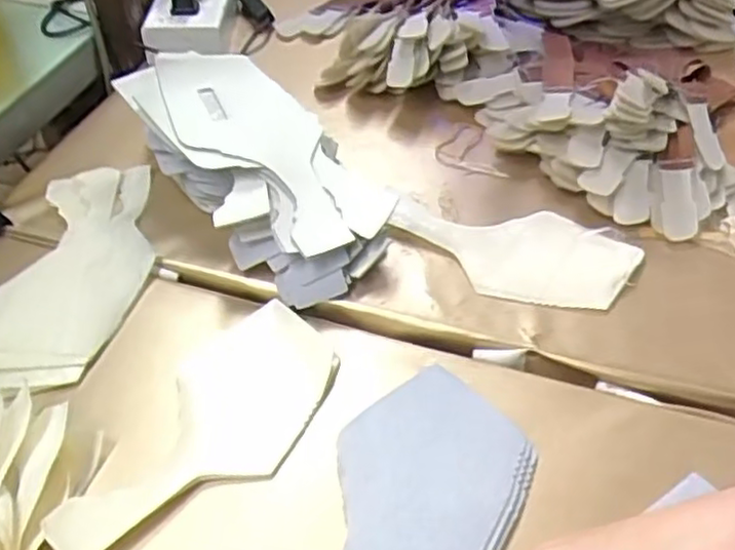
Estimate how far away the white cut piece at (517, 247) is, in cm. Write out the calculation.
Edges: (388, 223), (642, 262)
Physical size ~ 17.4 cm
Size in the image = sqrt((642 - 388)**2 + (262 - 223)**2) = 257 px
Focal length ~ 720 px
Depth = focal length * physical size / size in the image = 720 * 17.4 / 257 = 48.7 cm
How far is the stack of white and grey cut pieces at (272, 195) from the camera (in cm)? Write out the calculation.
Edges: (150, 66), (361, 277)
Physical size ~ 21.0 cm
Size in the image = sqrt((361 - 150)**2 + (277 - 66)**2) = 298 px
Depth = focal length * physical size / size in the image = 720 * 21.0 / 298 = 50.7 cm
